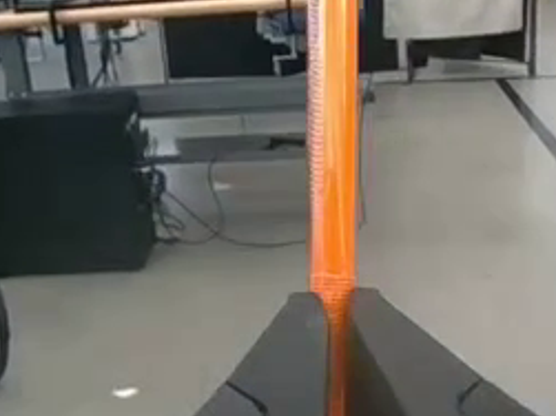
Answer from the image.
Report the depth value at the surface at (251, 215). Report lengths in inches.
103.8 in, roughly.
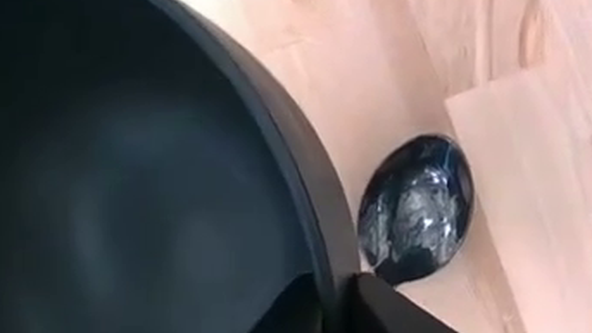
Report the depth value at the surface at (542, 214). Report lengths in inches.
9.1 in, roughly.
